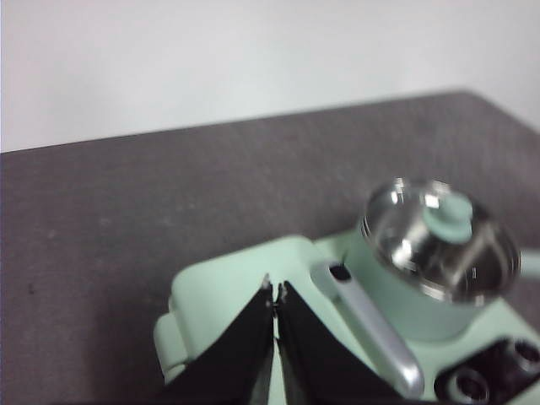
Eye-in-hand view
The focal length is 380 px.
Please estimate how far the flat griddle at (245, 290) lies ahead of the gripper tips along its pointing axis.
[A] 110 mm
[B] 216 mm
[B] 216 mm
lateral offset of the flat griddle at (245, 290) from the gripper fingers?
[A] right by 32 mm
[B] left by 32 mm
[B] left by 32 mm
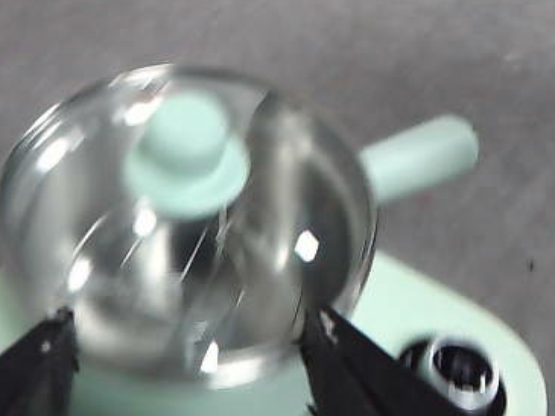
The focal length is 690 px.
Please estimate how far the lid knob at (184, 155) lies ahead of the gripper tips along its pointing axis.
[A] 584 mm
[B] 286 mm
[C] 140 mm
[C] 140 mm
lateral offset of the lid knob at (184, 155) from the gripper fingers?
left by 4 mm
